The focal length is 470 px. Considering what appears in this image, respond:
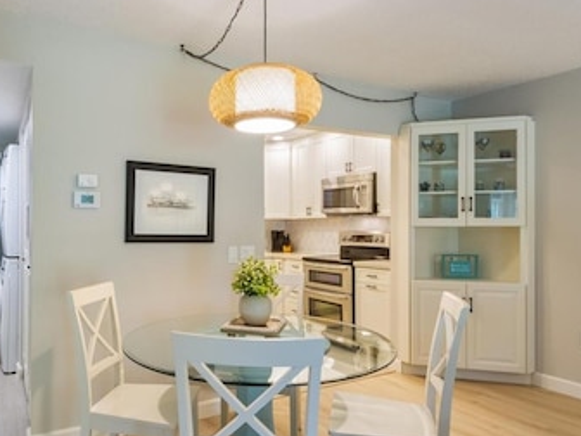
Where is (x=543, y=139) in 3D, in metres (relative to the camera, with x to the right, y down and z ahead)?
(1.86, -0.57, 3.91)

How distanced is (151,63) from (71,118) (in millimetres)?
603

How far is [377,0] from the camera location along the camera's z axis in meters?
2.51

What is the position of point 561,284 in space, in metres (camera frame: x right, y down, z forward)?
(1.96, 0.51, 3.75)

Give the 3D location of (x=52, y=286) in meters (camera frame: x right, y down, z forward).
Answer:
(-1.30, 0.37, 2.37)

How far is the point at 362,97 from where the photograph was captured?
3856mm

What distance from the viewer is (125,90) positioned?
8.78ft

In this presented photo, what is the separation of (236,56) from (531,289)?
110 inches

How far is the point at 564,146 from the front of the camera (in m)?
3.80

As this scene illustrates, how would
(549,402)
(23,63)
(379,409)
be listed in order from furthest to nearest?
1. (549,402)
2. (23,63)
3. (379,409)

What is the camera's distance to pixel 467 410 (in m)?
3.19

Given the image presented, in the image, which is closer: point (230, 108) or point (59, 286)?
point (230, 108)

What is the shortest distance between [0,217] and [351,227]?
3.48 meters

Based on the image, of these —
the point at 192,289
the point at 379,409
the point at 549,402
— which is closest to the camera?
the point at 379,409

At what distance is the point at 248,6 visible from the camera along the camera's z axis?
2446mm

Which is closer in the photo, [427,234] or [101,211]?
[101,211]

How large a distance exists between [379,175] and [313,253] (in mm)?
1479

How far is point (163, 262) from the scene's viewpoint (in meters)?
2.78

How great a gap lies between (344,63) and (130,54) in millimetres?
1454

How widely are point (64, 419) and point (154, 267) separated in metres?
0.99

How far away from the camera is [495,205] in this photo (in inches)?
158

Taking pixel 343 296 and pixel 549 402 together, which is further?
pixel 343 296

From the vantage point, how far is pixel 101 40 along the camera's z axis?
2.61 metres
